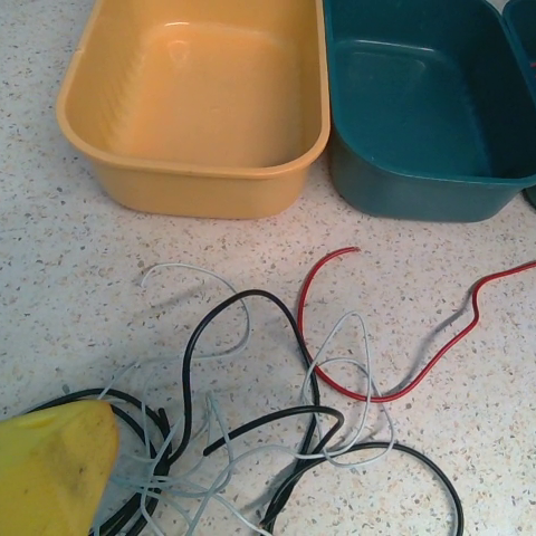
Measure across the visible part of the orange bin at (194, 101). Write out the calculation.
Physical span ≈ 16.2 cm
Edge pixels: (57, 108), (328, 108)
Apparent span = 328 - 57 = 271 px
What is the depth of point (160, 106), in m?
0.348
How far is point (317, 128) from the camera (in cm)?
28.7
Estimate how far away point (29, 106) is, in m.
0.330
